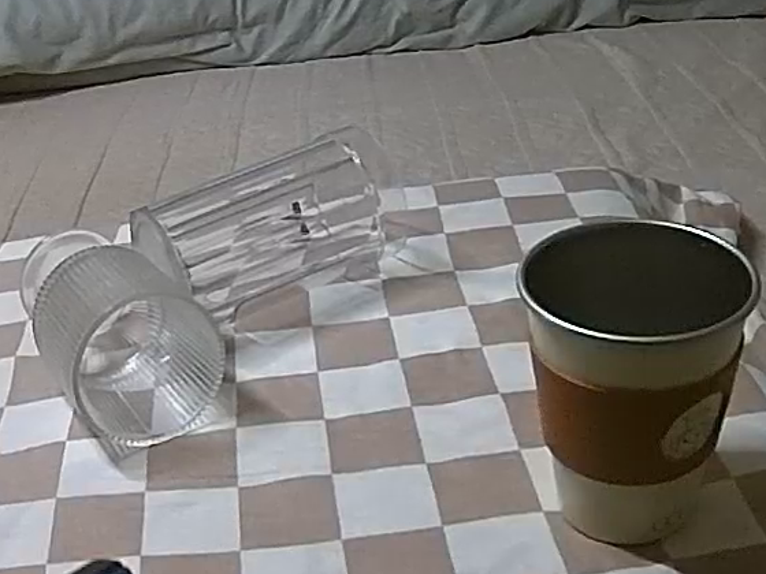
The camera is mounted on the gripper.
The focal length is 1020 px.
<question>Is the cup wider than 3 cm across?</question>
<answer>yes</answer>
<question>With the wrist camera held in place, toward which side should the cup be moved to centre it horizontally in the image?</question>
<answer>left</answer>
